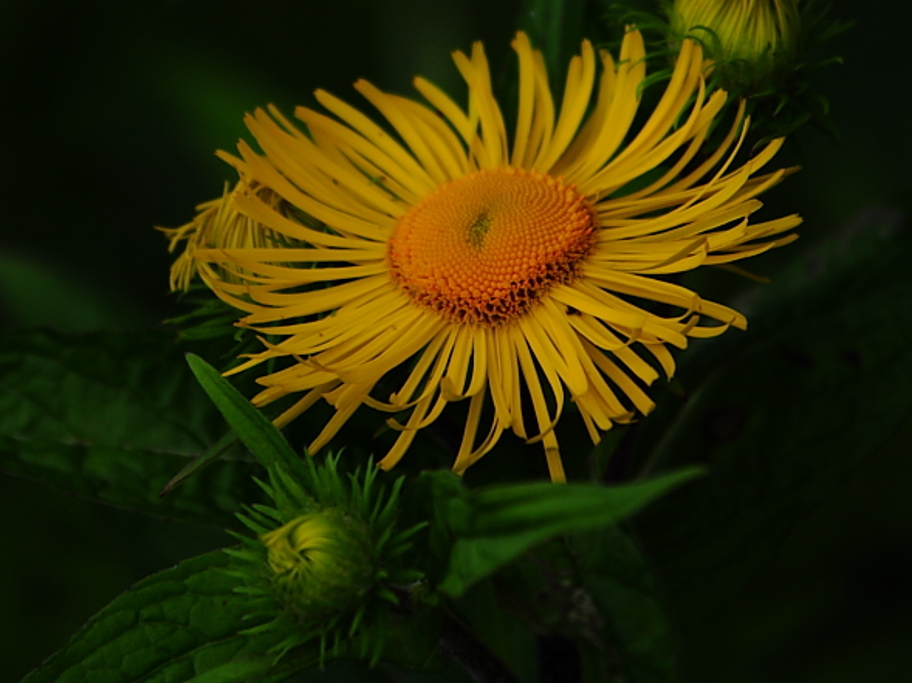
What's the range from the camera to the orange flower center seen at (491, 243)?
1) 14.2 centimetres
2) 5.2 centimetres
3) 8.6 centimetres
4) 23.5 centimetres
1
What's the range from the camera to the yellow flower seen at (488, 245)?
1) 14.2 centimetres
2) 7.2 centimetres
1
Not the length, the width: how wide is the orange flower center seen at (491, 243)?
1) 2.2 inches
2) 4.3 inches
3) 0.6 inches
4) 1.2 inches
3
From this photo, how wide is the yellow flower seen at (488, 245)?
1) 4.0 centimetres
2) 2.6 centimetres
1
